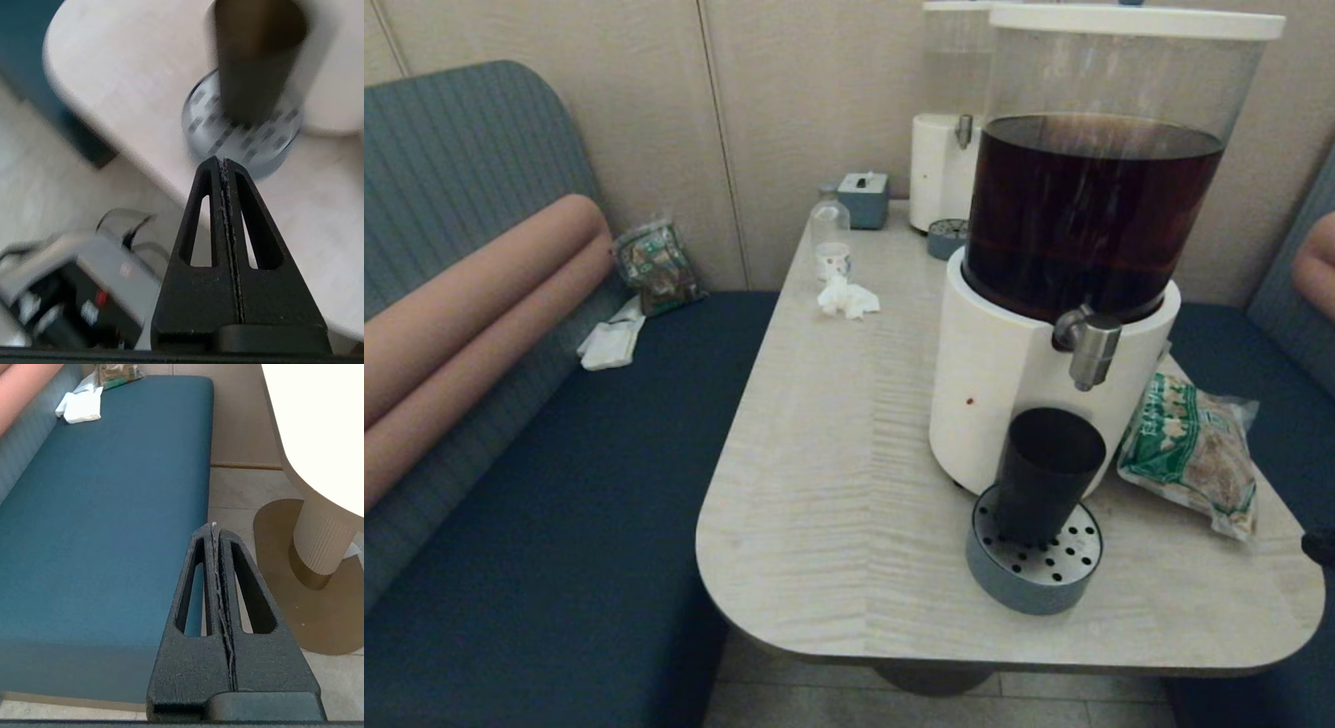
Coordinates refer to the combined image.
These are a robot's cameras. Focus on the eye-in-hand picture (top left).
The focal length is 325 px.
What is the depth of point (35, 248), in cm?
92.4
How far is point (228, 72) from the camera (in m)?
0.260
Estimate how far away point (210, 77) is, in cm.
34.4
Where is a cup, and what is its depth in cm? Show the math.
Location: (257, 61)
Endpoints: (216, 64), (294, 64)
Size in pixels = 294 - 216 = 78 px
Actual size ≈ 6.0 cm
Distance from the camera = focal length * actual size / size in pixels = 325 * 6.0 / 78 = 25.0 cm
